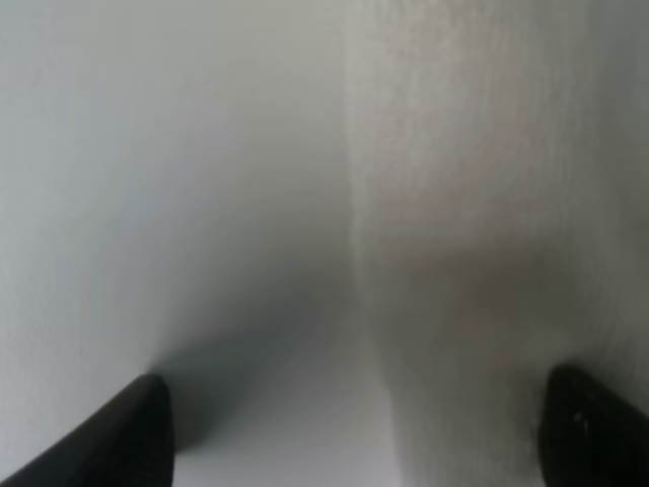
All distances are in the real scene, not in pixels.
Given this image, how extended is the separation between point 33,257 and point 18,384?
25 millimetres

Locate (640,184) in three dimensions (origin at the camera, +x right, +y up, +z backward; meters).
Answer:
(0.056, 0.010, -0.109)

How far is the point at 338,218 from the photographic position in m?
0.110

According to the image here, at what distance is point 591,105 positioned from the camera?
0.107 m

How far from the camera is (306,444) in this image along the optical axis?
119 mm

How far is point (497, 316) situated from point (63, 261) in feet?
0.257

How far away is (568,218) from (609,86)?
23 millimetres

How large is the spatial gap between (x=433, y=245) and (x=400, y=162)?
16 millimetres

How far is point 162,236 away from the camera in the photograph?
11.3cm

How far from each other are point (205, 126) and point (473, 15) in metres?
0.049

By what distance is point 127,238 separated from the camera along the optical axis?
11.2 centimetres

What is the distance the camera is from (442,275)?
10.9 cm

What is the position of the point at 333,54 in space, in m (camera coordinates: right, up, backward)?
(0.002, 0.031, -0.105)

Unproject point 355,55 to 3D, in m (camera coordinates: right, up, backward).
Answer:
(0.005, 0.031, -0.105)

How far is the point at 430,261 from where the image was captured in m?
0.109

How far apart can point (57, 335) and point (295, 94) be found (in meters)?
0.062

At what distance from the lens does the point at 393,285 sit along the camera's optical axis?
0.364ft

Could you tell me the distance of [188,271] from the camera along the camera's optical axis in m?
0.115
